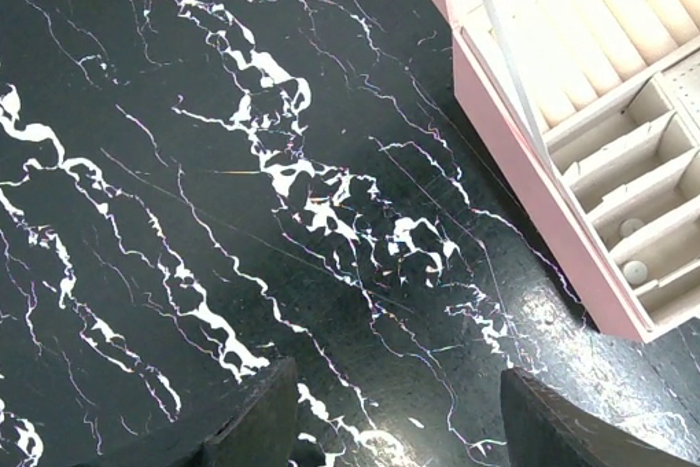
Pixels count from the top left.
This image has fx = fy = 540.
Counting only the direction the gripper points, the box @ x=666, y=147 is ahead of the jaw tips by 14.6 centimetres.
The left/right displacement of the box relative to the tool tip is 12.7 centimetres right.
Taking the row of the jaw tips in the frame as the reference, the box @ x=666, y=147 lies above it.
